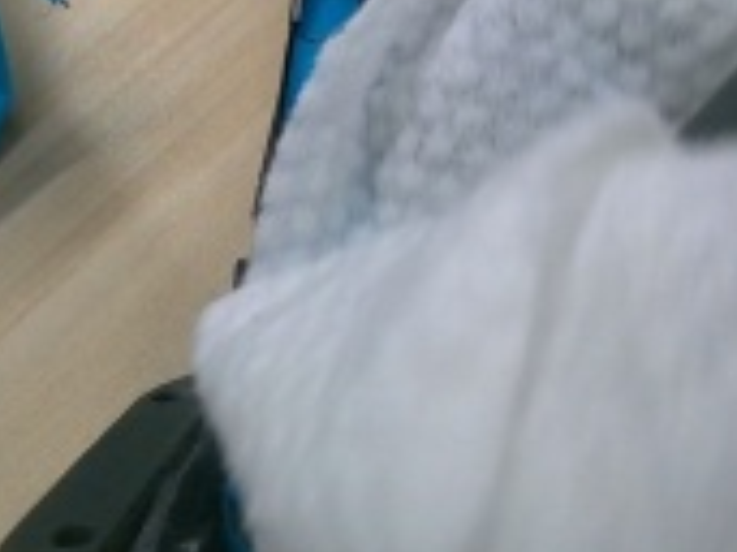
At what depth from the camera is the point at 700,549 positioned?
5.0cm

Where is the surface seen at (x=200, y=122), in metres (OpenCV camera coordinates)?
(-0.024, -0.022, 0.146)

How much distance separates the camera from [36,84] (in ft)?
0.502

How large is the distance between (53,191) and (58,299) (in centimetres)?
1.9

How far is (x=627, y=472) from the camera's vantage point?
0.172 feet

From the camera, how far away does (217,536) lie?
0.079 m

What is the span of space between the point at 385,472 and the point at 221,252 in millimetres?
78

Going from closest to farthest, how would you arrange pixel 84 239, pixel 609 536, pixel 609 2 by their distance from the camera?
1. pixel 609 536
2. pixel 609 2
3. pixel 84 239

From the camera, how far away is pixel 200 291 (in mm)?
127

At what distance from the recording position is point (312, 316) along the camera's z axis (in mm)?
69

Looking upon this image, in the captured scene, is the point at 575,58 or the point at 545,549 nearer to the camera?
the point at 545,549

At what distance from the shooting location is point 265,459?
6.2 centimetres

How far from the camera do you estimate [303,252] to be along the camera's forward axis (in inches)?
3.23

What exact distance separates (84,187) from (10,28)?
3.8cm

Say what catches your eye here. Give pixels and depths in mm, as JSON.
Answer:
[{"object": "wipe", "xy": [635, 502], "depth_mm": 52}]

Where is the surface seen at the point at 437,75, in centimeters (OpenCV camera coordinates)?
(0.7, -1.8, 8.7)

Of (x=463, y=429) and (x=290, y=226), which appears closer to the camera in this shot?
(x=463, y=429)
